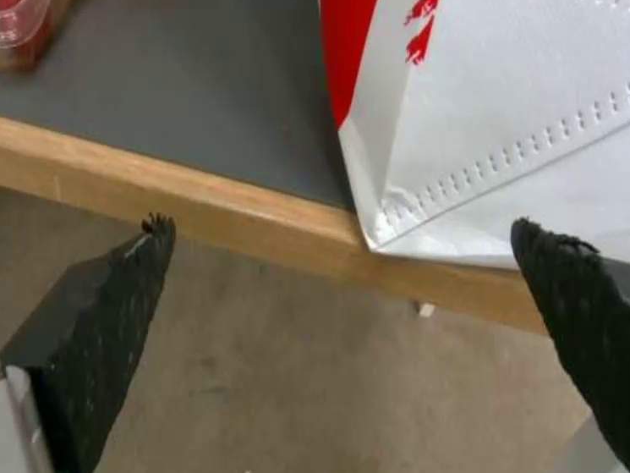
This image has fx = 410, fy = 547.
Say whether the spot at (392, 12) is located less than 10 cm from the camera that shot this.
no
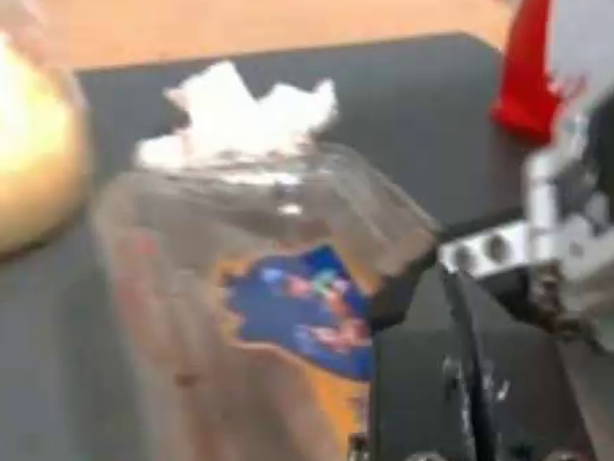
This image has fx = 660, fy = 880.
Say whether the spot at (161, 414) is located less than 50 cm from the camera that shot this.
yes
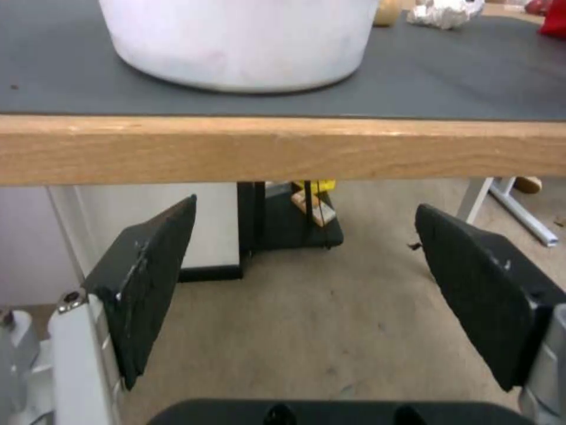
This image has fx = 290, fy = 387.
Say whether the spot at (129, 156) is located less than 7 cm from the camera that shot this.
no
